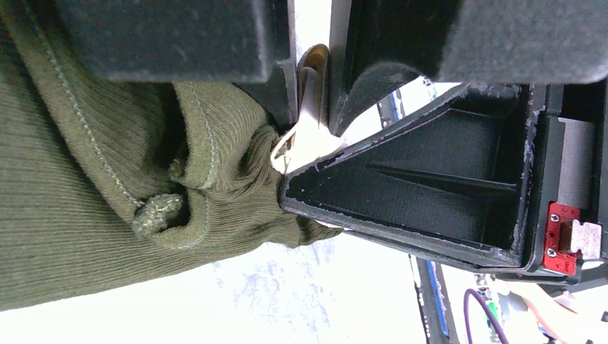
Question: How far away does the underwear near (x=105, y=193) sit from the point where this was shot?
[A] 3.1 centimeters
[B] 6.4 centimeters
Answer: [B]

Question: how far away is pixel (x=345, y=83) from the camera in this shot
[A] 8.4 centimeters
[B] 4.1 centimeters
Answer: [A]

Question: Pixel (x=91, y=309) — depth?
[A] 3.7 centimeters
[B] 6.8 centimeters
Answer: [B]

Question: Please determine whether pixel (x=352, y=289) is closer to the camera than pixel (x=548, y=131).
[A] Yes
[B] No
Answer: [B]

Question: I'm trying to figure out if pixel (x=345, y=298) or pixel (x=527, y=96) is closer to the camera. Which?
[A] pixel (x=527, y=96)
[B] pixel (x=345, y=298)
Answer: [A]

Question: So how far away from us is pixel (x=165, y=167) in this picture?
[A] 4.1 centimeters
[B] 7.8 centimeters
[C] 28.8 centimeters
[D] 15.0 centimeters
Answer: [B]

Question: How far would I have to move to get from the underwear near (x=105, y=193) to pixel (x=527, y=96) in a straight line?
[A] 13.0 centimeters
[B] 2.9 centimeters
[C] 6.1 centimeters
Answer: [A]

